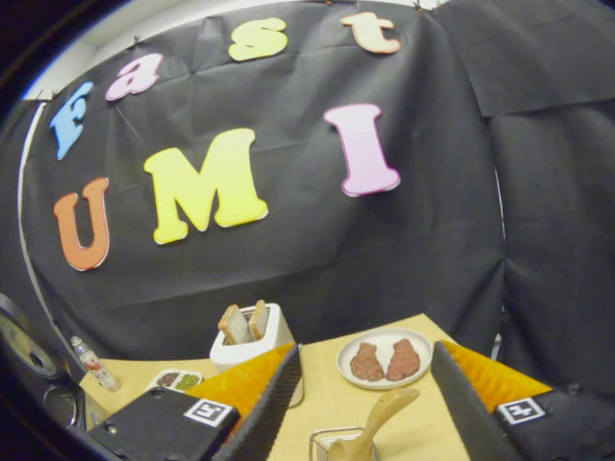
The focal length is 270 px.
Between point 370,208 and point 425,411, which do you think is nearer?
point 425,411

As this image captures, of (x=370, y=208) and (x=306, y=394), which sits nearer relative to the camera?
(x=306, y=394)

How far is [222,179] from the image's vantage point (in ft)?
2.335

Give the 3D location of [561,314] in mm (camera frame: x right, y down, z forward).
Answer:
(782, 294, 479)

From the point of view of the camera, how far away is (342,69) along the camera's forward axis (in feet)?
2.344

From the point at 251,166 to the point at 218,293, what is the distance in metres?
0.415

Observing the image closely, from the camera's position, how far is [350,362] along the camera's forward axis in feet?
1.545

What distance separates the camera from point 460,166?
0.713 meters

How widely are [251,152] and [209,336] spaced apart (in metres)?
0.622

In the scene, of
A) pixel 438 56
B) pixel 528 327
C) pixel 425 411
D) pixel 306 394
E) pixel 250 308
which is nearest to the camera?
pixel 425 411

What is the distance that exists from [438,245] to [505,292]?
0.381m

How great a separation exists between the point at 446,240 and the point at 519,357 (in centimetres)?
66.2

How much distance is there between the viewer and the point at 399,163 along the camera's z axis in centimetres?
71.4

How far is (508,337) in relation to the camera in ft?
2.334

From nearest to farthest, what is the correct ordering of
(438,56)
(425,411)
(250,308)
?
(425,411) → (250,308) → (438,56)

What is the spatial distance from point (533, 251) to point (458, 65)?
85.8cm

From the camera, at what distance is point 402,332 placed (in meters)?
0.514

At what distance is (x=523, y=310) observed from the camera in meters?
0.635

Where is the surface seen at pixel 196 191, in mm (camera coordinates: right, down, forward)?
(-329, -131, 704)

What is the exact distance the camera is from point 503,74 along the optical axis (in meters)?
0.552

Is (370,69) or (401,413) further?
(370,69)

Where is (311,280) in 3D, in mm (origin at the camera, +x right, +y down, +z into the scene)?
(8, 156, 710)

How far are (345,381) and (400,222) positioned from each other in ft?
1.672
